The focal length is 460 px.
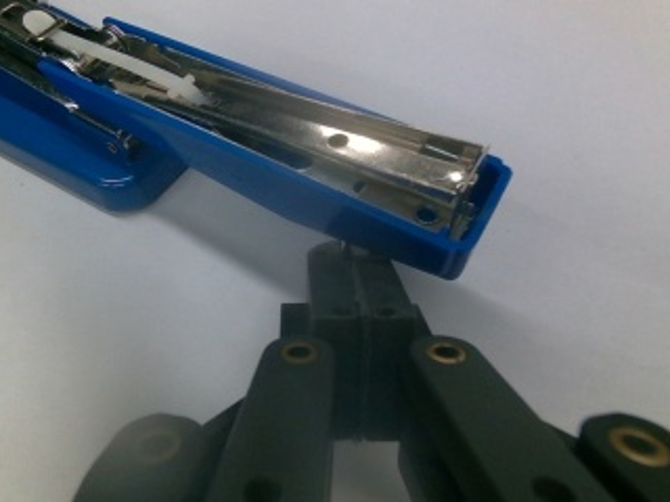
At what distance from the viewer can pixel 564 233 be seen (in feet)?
0.424

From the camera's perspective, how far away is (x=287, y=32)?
171 mm

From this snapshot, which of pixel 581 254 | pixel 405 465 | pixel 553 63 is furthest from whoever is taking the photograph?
pixel 553 63

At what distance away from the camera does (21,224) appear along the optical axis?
121mm

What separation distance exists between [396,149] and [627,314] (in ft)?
0.247

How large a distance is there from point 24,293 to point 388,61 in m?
0.137

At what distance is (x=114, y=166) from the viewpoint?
4.70 inches

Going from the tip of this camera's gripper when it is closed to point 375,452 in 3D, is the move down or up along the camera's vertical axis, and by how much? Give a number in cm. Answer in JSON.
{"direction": "down", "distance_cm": 3.2}

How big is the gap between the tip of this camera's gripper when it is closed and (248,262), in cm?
2.5

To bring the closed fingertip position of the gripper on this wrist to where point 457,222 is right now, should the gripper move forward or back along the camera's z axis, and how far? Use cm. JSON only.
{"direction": "back", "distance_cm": 2.6}

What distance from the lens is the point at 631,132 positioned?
0.151 meters

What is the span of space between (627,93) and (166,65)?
0.150 m

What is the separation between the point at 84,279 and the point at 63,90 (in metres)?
0.050

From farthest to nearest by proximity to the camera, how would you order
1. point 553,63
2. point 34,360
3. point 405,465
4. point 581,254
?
point 553,63 > point 581,254 > point 34,360 > point 405,465

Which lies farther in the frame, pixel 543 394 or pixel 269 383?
pixel 543 394

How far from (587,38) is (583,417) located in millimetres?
143

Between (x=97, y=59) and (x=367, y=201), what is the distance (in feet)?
0.265

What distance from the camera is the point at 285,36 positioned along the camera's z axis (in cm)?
17.0

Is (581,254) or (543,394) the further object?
(581,254)

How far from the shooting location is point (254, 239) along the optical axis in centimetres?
12.3

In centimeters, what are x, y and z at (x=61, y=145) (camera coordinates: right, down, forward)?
(-7.7, -3.0, 12.3)

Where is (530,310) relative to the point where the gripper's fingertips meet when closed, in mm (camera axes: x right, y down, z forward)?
(48, 8, 4)

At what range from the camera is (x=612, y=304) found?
119mm

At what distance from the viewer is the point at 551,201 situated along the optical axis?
13.5 cm

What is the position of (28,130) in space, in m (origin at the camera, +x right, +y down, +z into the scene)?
(-0.089, -0.035, 0.126)

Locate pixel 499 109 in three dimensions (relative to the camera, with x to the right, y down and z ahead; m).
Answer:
(0.054, -0.047, 0.154)
